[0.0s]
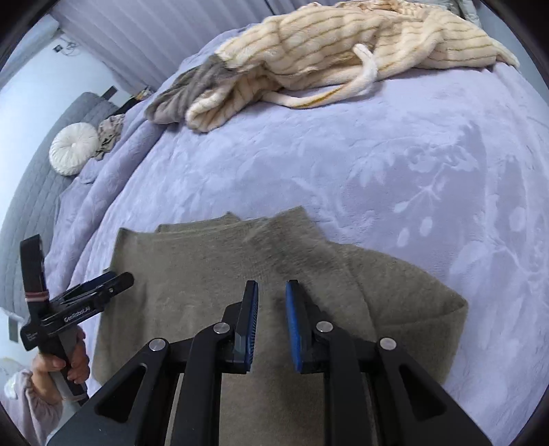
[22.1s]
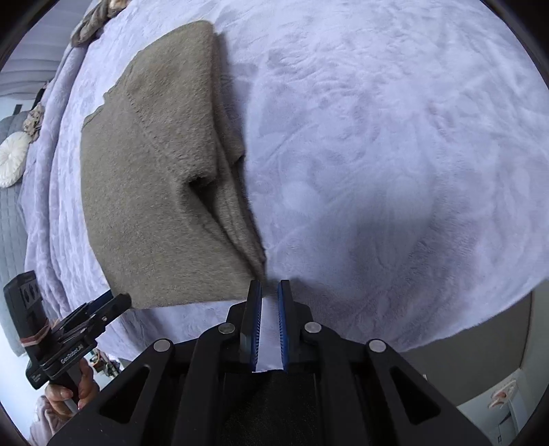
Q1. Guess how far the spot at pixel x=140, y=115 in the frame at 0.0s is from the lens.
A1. 468 mm.

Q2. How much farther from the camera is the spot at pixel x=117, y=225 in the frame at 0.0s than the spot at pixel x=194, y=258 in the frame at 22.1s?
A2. 213 mm.

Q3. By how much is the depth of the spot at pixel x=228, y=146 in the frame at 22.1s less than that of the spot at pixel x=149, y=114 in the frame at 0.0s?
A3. 258 mm.

